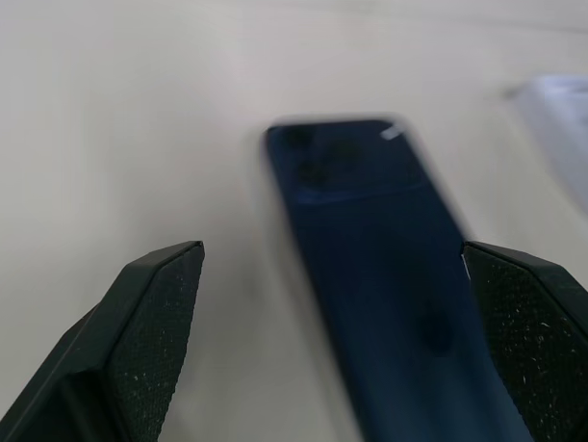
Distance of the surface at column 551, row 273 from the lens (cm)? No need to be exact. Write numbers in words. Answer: seven centimetres
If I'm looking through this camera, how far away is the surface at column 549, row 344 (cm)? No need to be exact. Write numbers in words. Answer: seven centimetres
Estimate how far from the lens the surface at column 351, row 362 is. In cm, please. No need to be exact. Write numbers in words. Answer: eleven centimetres
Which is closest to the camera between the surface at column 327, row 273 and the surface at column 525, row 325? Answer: the surface at column 525, row 325
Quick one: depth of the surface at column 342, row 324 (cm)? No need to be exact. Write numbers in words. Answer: twelve centimetres
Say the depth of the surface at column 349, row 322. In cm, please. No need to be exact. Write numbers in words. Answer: twelve centimetres
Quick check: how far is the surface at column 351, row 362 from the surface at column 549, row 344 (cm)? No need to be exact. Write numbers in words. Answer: six centimetres
